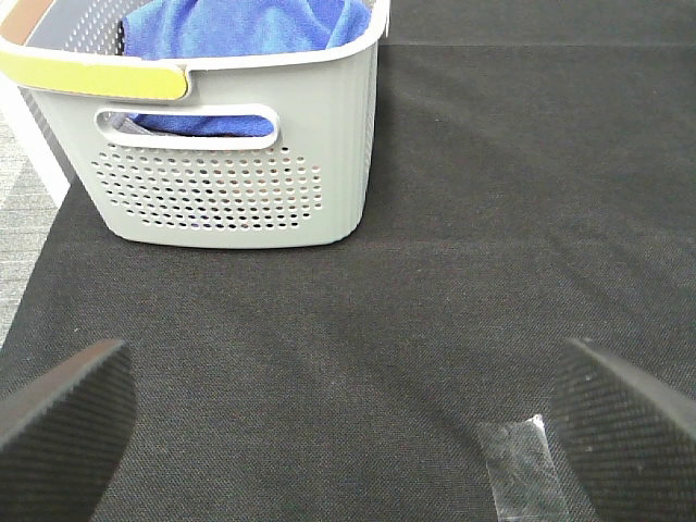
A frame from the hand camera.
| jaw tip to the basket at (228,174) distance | 0.312m |
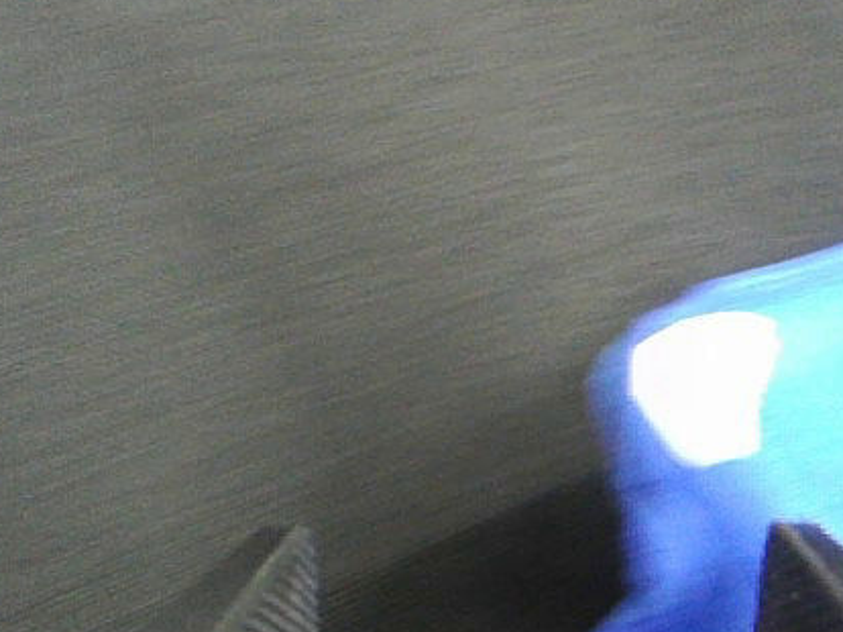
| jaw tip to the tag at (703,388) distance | 0.102m |
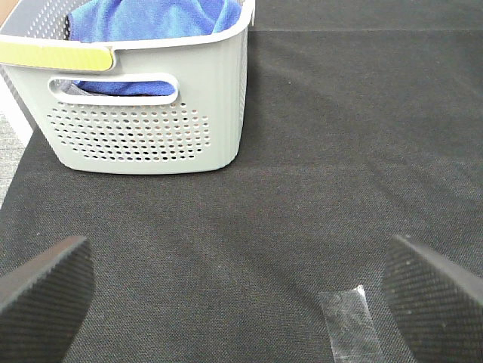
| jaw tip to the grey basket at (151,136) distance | 0.325m |
